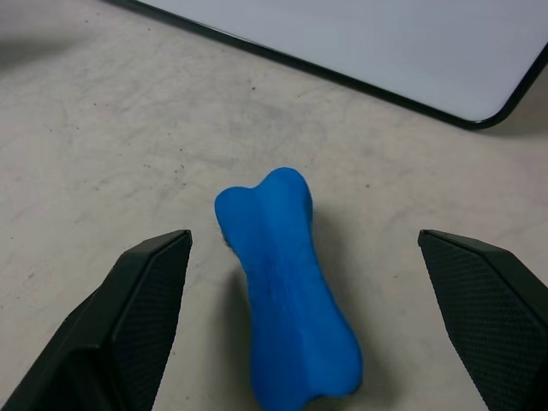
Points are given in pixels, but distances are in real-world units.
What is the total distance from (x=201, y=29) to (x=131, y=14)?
5.7 centimetres

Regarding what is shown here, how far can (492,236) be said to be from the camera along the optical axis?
0.431ft

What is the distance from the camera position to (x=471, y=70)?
5.57 inches

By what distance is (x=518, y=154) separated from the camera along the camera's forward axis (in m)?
0.153

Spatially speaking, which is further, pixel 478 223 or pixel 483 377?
pixel 478 223

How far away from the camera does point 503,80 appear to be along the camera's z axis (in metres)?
0.139

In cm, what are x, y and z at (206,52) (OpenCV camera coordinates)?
(-3.8, -9.2, 20.2)

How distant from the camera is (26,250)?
5.15 inches

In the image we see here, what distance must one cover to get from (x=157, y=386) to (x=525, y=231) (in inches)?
5.58

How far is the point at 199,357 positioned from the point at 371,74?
147 mm

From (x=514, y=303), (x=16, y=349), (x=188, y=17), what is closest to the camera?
(x=514, y=303)

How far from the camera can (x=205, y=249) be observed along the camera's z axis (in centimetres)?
13.1

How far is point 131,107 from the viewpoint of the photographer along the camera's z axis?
179 millimetres

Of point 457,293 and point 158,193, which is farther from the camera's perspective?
point 158,193

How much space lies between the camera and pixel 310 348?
0.289ft

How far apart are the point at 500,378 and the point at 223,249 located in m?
0.092

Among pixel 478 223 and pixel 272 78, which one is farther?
pixel 272 78

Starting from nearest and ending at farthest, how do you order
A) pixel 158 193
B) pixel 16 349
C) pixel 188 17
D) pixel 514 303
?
pixel 514 303 < pixel 16 349 < pixel 158 193 < pixel 188 17

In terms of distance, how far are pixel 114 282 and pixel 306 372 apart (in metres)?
0.052

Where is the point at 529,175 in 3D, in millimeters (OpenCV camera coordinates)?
(114, -13, 147)

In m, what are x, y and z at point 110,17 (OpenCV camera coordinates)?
(-0.108, -0.128, 0.228)

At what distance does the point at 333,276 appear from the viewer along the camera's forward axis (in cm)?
12.4
